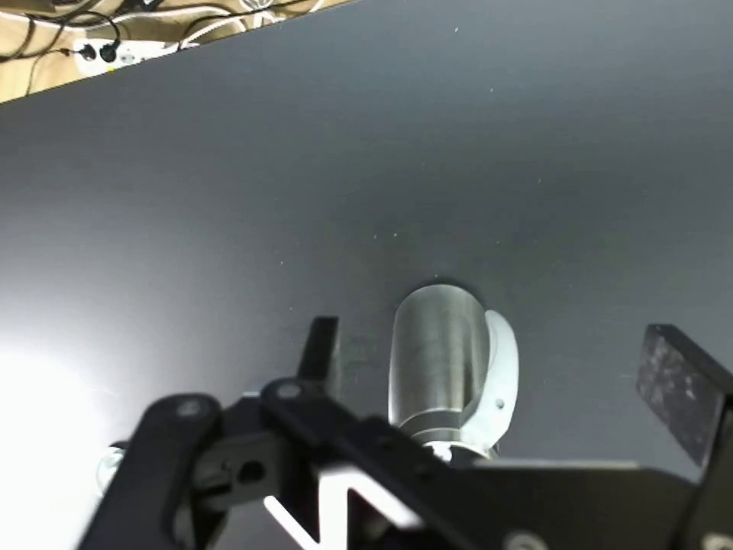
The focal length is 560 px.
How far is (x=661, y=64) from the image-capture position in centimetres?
46.4

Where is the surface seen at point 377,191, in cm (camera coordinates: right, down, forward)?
(1.1, -8.0, 53.5)

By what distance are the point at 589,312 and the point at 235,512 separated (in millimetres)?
508

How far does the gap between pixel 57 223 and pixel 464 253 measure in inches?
16.30

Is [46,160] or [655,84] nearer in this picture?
[655,84]

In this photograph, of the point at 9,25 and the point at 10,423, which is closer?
the point at 10,423

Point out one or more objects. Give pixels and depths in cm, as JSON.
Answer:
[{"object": "dark bench", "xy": [201, 191], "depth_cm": 55.4}]

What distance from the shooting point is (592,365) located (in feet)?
1.935

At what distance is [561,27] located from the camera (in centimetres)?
46.1

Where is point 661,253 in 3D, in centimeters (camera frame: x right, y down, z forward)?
(28.5, -2.1, 53.1)

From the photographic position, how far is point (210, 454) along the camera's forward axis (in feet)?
0.341

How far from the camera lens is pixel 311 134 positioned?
520mm

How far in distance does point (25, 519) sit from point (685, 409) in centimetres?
89.0

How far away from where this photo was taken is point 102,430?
0.696 meters

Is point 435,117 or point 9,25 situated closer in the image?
point 435,117

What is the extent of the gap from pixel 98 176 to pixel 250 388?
275 millimetres

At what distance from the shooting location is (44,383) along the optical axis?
67.3cm

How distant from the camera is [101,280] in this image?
607mm
